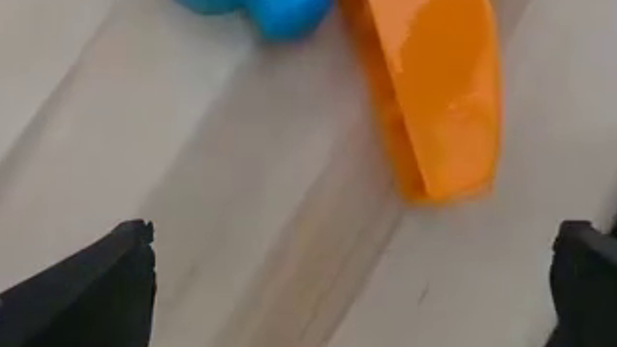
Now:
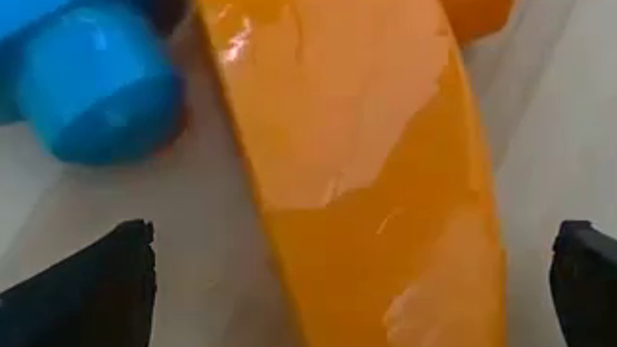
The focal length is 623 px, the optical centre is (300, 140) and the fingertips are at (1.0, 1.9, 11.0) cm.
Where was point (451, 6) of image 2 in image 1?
out of view
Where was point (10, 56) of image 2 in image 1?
out of view
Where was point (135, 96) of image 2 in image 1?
[309, 4]
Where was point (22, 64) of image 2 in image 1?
out of view
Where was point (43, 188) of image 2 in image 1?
[241, 56]
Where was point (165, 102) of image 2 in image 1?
[322, 8]
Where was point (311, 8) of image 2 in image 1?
out of view
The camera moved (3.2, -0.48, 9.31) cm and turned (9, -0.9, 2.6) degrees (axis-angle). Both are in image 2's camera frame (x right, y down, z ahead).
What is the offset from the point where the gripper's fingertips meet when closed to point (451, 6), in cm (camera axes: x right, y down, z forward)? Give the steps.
Same point in image 1: out of view, so can't triangulate
Depth by eye ~ 10.8 cm
Right of the camera = (x - centre x) * depth / focal length = (451 - 300) * 10.8 / 623 = 2.6 cm
Down from the camera = (y - centre y) * depth / focal length = (6 - 140) * 10.8 / 623 = -2.3 cm
From the fingertips = (right, down, depth) - fingertips = (2.6, -2.3, 10.8) - (1.0, 1.9, 11.0) = (1.6, -4.2, -0.2) cm
Between the fingers? no
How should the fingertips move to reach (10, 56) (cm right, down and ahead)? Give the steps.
Same point in image 1: out of view, so can't triangulate
Depth by eye ~ 9.8 cm
Right of the camera = (x - centre x) * depth / focal length = (10 - 300) * 9.8 / 623 = -4.6 cm
Down from the camera = (y - centre y) * depth / focal length = (56 - 140) * 9.8 / 623 = -1.3 cm
From the fingertips = (right, down, depth) - fingertips = (-4.6, -1.3, 9.8) - (1.0, 1.9, 11.0) = (-5.6, -3.2, -1.2) cm
Between the fingers? no
